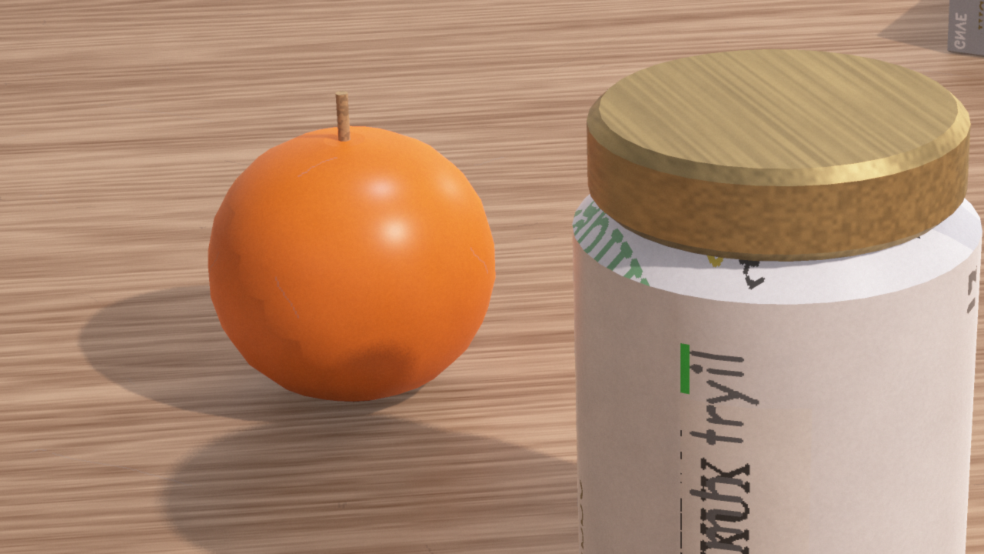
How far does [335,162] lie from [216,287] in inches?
1.44

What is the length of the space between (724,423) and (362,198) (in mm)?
132

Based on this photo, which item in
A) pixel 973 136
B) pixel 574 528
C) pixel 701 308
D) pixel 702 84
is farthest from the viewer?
pixel 973 136

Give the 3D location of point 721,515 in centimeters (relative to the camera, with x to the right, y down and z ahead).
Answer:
(3.6, 3.8, 37.8)

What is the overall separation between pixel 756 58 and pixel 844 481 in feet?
0.25

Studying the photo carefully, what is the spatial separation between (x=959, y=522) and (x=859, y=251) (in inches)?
2.34

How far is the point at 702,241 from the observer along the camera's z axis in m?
0.36

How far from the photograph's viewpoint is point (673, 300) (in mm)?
368

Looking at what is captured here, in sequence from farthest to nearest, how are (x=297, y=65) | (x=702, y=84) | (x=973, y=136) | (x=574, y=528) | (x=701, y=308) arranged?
(x=297, y=65), (x=973, y=136), (x=574, y=528), (x=702, y=84), (x=701, y=308)

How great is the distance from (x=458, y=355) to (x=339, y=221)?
0.141ft

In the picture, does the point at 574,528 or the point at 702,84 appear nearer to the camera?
the point at 702,84

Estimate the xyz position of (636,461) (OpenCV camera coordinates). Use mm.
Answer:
(23, 29, 384)

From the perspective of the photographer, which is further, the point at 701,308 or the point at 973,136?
the point at 973,136

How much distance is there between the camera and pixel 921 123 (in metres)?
0.37

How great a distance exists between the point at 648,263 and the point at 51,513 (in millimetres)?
156

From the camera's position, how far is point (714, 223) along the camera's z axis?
362 mm

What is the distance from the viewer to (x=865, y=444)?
37.3 cm

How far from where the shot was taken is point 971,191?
611 mm

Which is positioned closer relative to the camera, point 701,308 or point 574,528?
point 701,308

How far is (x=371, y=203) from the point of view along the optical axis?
482 millimetres

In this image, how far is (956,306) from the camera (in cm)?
37.6

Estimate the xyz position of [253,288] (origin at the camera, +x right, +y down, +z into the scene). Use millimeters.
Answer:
(-48, 2, 486)

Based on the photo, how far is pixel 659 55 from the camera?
2.356ft
